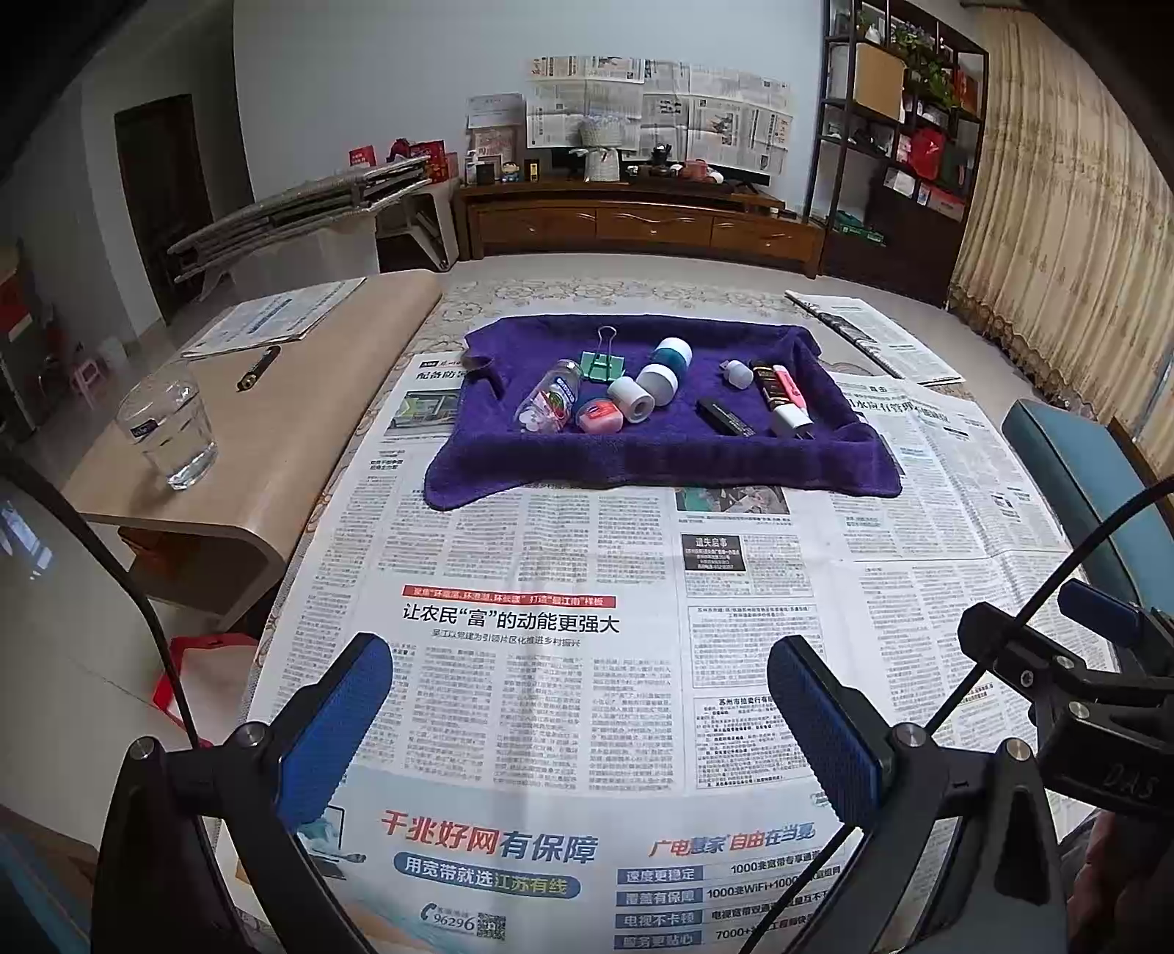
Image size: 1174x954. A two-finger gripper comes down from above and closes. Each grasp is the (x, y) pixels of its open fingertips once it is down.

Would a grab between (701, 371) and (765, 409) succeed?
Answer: No

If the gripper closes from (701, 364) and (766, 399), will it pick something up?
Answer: Yes

